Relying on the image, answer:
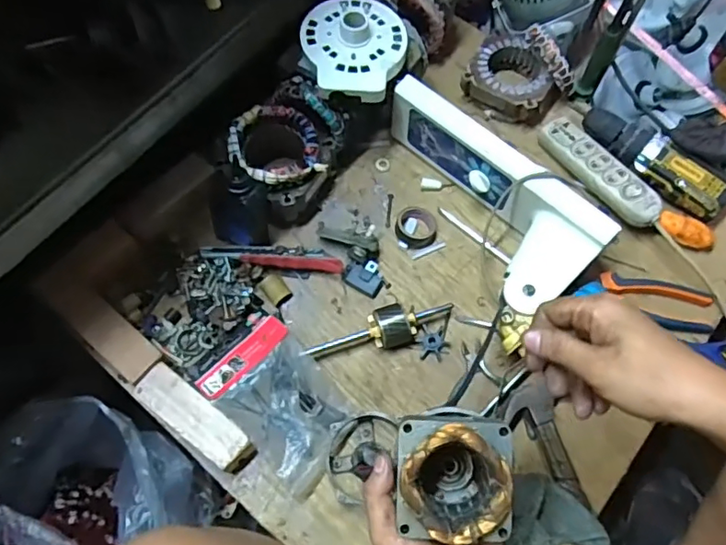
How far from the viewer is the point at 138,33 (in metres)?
0.573

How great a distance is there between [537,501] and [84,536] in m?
0.498

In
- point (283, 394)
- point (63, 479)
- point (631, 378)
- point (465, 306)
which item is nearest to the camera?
point (631, 378)

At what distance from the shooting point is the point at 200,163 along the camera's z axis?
660 mm

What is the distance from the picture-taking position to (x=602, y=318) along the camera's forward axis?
334 mm

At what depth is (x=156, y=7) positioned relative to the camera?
577mm

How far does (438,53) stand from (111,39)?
1.305ft

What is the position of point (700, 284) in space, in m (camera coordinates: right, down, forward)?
(0.392, 0.014, 0.624)

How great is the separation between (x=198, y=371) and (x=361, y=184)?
289 mm

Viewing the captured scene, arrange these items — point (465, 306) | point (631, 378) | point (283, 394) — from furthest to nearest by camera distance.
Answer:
point (465, 306) → point (283, 394) → point (631, 378)

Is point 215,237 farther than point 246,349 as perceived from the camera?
Yes

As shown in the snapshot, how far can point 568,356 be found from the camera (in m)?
0.341

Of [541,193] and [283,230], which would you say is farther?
[283,230]

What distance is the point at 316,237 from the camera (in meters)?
0.658

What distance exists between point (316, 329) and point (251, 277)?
9.2cm

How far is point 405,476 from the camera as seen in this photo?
0.348m

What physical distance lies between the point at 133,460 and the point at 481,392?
35.3cm

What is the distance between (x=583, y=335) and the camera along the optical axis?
349mm

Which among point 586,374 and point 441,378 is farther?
point 441,378

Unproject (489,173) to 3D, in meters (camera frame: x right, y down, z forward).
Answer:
(0.142, -0.111, 0.616)

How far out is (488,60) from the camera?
701 millimetres

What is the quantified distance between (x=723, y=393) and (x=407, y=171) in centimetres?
46.8

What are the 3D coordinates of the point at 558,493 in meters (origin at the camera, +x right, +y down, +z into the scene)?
(0.191, 0.215, 0.533)
